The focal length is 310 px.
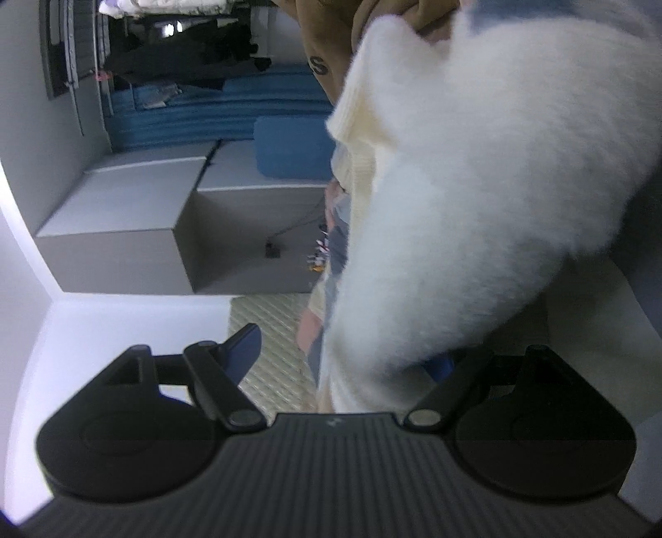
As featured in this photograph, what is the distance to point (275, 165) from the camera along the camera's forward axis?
5.450ft

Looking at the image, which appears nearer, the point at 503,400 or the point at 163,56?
the point at 503,400

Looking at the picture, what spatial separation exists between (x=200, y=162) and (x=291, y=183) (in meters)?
0.733

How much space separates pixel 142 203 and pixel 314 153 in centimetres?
105.9

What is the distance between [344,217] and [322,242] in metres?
1.107

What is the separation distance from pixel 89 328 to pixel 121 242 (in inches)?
27.39

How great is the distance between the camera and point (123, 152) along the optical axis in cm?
209.6

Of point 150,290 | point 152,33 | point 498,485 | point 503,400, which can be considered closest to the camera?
point 498,485

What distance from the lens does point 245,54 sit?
1232 millimetres

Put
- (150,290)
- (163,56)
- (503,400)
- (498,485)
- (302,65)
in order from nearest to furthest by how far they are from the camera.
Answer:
(498,485)
(503,400)
(163,56)
(150,290)
(302,65)

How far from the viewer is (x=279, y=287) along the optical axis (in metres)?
1.799

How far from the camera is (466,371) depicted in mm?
76

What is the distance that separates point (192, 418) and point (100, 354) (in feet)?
6.585

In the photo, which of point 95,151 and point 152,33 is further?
point 95,151

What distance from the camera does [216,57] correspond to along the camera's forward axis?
3.628ft

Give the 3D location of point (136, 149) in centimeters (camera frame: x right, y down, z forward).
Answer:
(-170.7, -92.3, 210.9)

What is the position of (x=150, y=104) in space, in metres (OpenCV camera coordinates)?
(-1.245, -1.027, 1.600)

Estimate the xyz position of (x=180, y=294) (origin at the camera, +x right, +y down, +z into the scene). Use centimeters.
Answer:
(-95.0, 22.1, 169.8)

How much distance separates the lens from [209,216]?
5.875ft

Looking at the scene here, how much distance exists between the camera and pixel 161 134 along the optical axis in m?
2.103

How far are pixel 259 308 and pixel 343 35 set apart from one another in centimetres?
146.1

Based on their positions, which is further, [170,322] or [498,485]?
[170,322]

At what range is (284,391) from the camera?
4.210 ft
